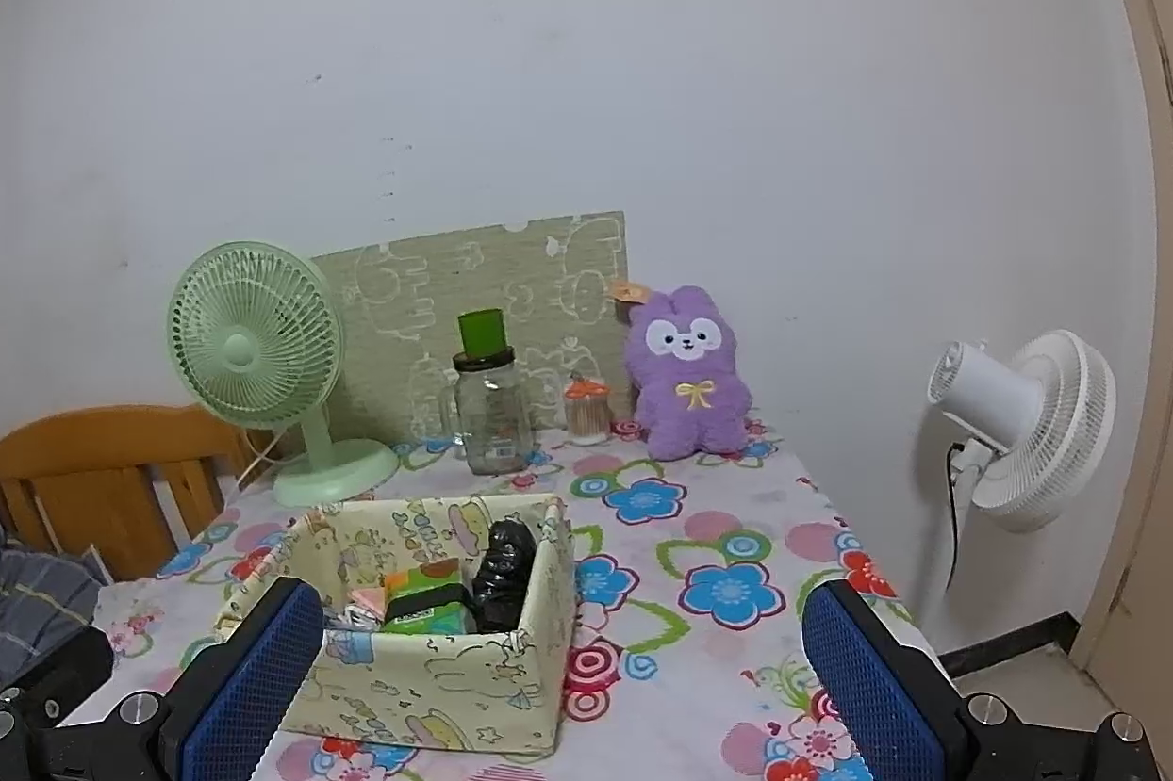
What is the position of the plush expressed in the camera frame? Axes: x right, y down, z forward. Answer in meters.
(0.145, -0.047, 0.646)
